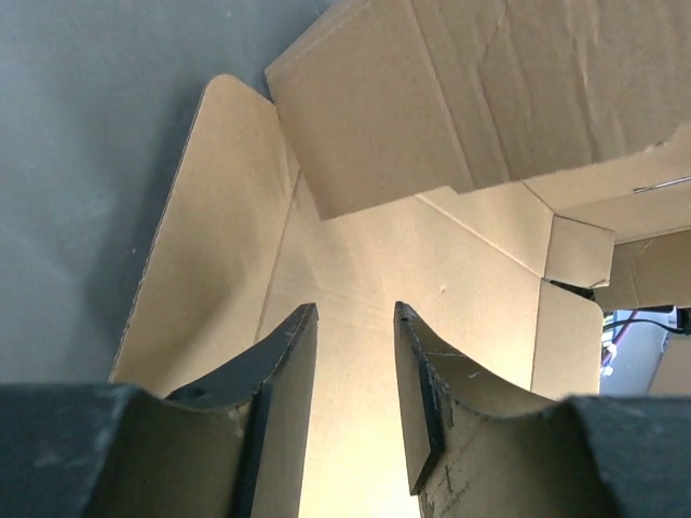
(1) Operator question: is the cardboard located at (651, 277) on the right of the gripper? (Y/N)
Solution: Y
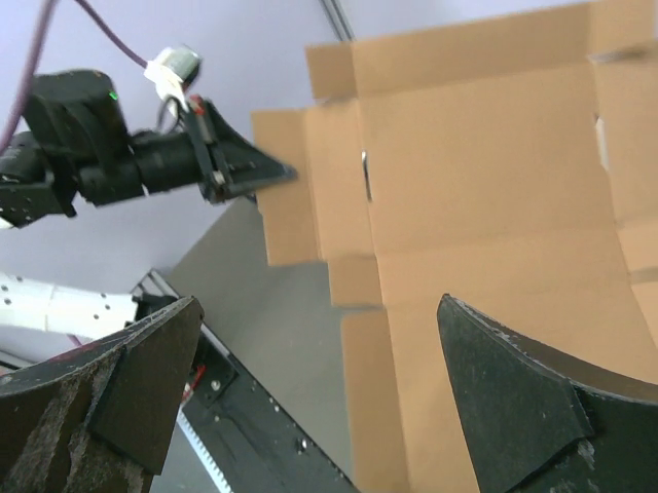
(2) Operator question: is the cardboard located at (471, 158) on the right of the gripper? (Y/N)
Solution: Y
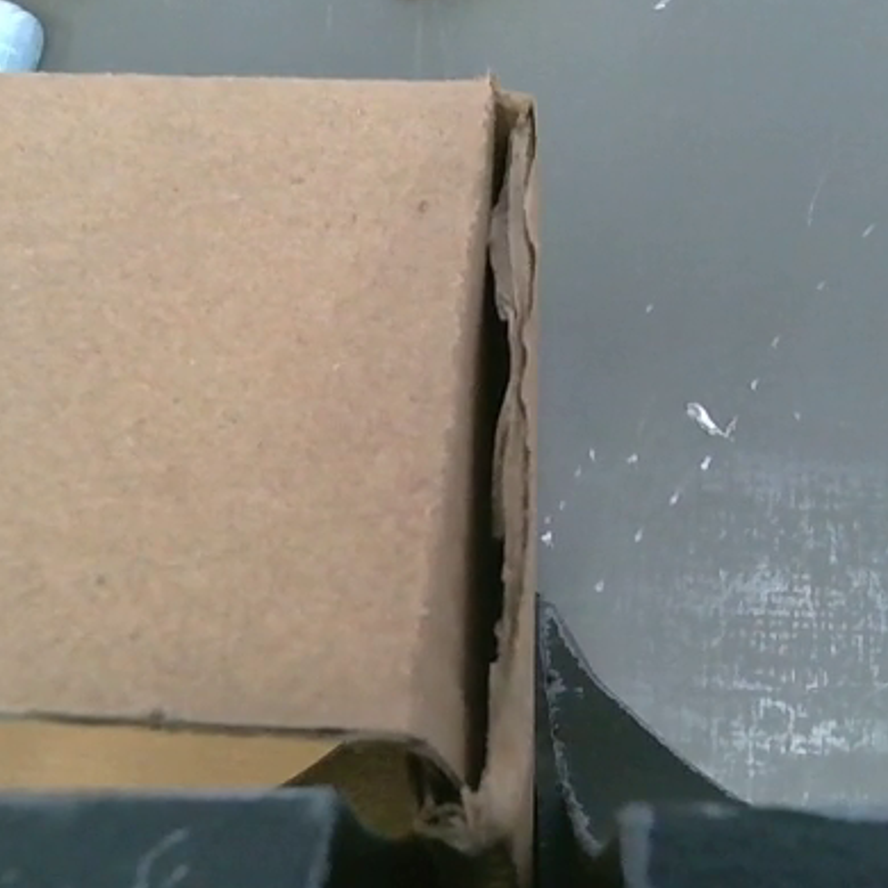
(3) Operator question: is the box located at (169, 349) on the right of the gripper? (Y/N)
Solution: N
